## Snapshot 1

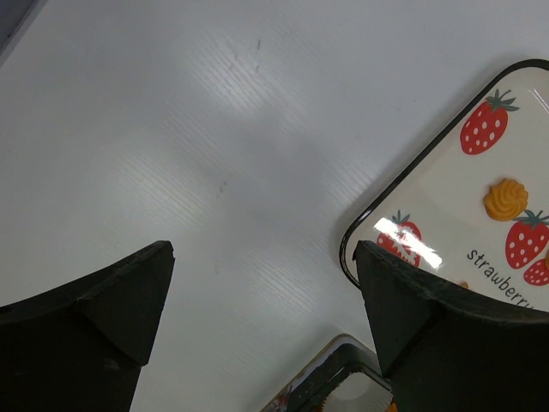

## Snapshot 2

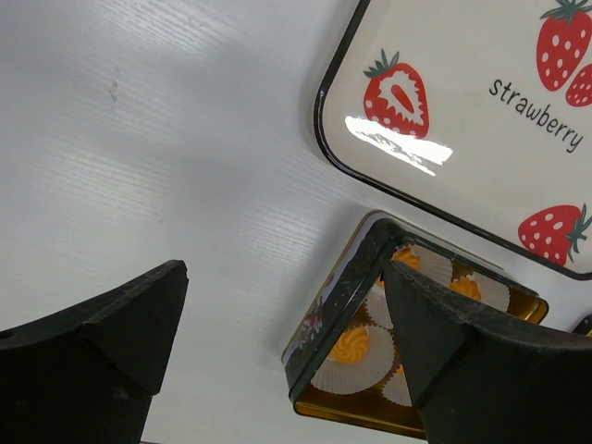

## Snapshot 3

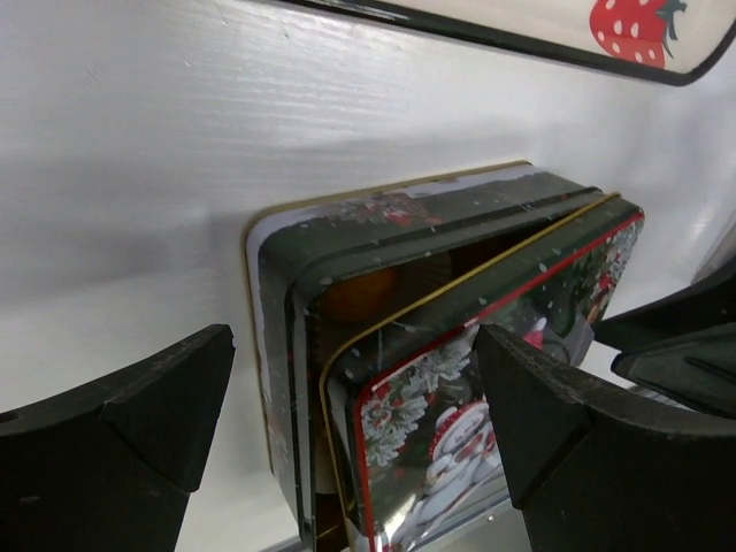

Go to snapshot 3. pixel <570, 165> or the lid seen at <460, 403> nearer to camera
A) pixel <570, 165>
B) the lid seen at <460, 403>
B)
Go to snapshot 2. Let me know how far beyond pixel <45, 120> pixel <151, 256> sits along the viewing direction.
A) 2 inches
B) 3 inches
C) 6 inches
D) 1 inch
A)
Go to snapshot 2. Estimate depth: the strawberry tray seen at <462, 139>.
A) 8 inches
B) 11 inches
B)
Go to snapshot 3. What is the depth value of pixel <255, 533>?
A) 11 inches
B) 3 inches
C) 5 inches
A)
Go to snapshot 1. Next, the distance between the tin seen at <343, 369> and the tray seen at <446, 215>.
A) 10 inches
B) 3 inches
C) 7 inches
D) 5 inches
C)
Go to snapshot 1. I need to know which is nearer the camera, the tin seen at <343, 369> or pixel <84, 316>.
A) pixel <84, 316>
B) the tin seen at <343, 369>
A)
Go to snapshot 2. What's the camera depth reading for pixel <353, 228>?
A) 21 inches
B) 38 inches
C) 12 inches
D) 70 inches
C)
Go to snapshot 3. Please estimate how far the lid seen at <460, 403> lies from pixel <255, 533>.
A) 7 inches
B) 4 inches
A)
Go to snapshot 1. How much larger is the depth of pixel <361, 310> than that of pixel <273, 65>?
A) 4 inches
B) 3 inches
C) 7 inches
B)
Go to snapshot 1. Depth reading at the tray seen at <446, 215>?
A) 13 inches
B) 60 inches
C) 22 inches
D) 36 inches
A)
